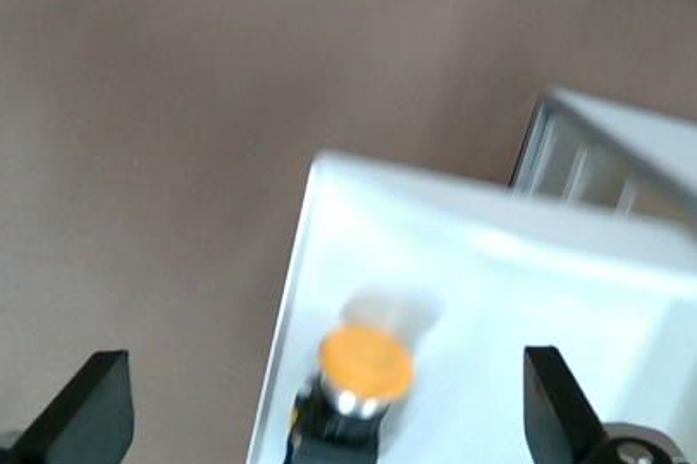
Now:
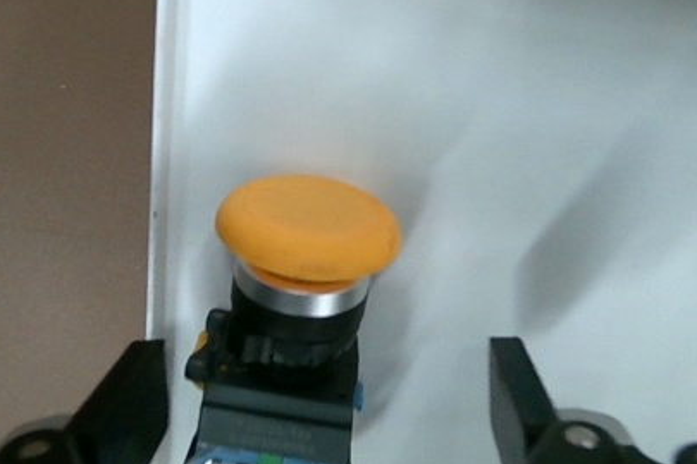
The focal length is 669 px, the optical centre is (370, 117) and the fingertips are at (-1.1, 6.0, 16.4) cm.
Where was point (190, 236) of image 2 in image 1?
[294, 353]
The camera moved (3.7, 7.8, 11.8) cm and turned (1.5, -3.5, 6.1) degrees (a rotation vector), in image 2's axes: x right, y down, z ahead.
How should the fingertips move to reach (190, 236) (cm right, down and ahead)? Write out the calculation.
In image 1: (294, 353)
Lens distortion: small
Without the rotation = (294, 353) rotated by (-1.5, 3.5, -6.1) degrees = (361, 377)
Disparity in x = 361 - 190 = 171 px
Pixels from centre = 361 - 370 = -9 px
Depth = (focal length * move right - pixels from centre * move ahead) / disparity = (669 * 3.7 - (-9) * 11.8) / 171 = (2475.3 - (-106.2)) / 171 = 2581.5 / 171 = 15.1 cm
Right of the camera = (x - centre x) * depth / focal length = (190 - 370) * 15.1 / 669 = -4.1 cm
Down from the camera = (y - centre y) * depth / focal length = (236 - 117) * 15.1 / 669 = 2.7 cm
Offset = (right, down, depth) - fingertips = (-4.1, 2.7, 15.1) - (-1.1, 6.0, 16.4) = (-3.0, -3.3, -1.3) cm
Is that point where the fingertips would close? no
